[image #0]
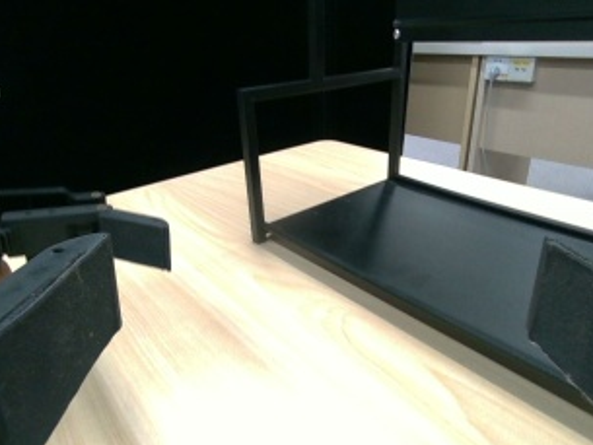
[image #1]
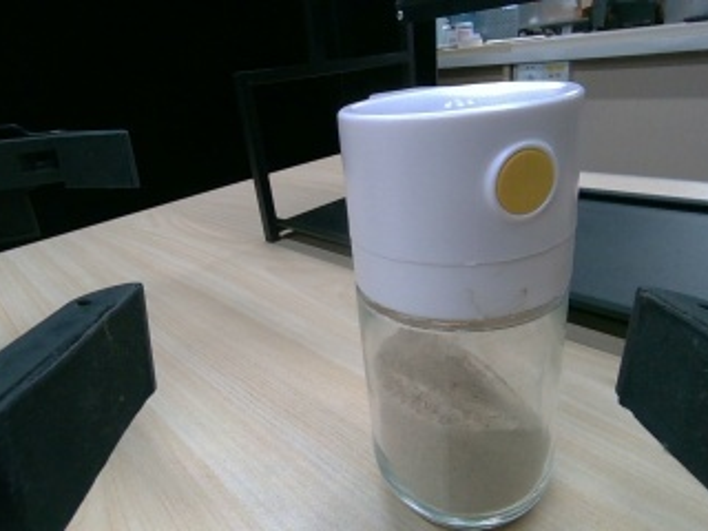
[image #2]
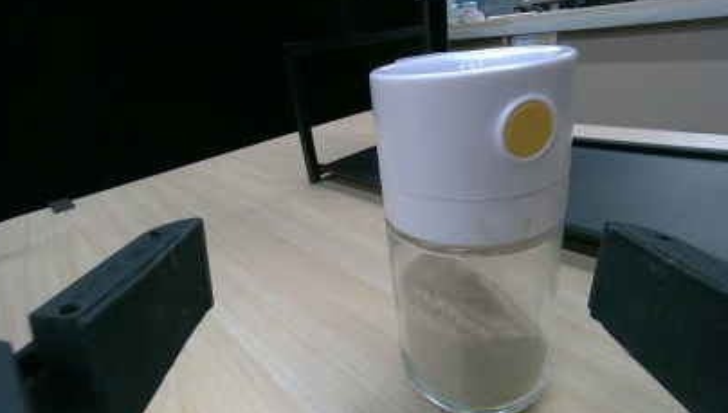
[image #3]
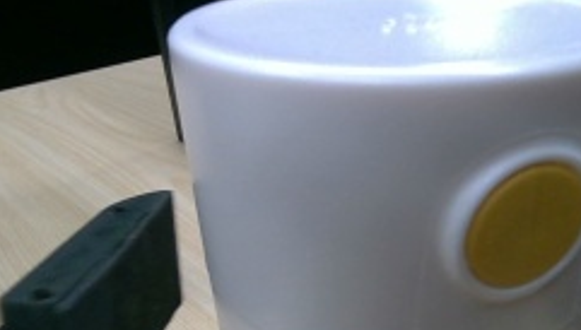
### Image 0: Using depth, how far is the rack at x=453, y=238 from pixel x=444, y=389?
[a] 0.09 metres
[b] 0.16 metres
b

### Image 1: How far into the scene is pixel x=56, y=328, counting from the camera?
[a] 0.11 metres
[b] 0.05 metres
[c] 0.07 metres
c

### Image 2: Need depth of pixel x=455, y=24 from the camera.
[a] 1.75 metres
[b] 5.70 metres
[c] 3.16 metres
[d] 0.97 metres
a

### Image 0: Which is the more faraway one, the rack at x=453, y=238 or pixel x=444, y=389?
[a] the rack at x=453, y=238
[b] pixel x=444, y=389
a

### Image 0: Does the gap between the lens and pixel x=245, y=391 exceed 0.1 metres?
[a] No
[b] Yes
b

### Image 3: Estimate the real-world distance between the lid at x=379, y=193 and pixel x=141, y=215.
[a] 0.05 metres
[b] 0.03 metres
a

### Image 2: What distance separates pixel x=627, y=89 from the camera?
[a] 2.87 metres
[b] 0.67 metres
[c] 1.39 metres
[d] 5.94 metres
c

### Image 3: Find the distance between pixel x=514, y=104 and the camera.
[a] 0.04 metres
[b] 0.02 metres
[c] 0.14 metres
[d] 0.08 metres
a

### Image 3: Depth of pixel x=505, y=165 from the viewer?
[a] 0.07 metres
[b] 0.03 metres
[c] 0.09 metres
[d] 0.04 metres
d

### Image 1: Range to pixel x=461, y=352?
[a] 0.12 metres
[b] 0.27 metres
a

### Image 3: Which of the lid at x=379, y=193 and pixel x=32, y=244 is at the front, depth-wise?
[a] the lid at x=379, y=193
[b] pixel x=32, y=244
a

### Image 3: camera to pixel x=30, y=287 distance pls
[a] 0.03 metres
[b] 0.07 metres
b

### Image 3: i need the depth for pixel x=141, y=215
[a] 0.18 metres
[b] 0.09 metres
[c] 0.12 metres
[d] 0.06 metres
b

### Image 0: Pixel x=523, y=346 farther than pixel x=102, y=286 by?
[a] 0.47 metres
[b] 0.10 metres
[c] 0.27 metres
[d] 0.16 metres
d

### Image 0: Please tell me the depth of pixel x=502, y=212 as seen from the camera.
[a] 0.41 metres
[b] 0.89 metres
a

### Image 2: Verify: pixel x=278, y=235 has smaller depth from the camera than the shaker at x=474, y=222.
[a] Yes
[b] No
b

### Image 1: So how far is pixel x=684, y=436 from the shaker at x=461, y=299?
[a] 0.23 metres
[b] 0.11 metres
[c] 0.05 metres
c

